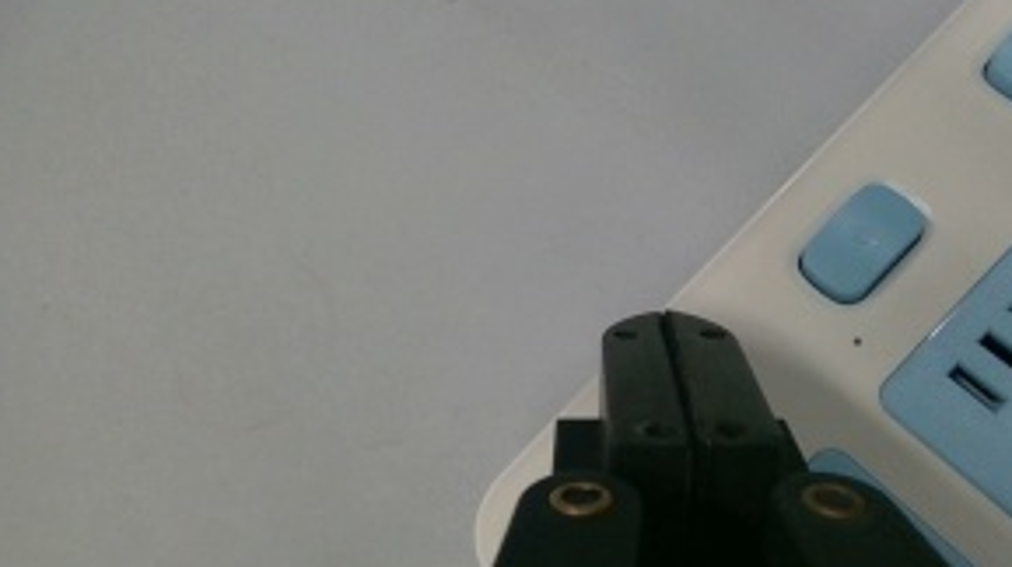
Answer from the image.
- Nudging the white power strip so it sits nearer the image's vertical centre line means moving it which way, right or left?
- left
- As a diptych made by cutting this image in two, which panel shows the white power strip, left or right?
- right
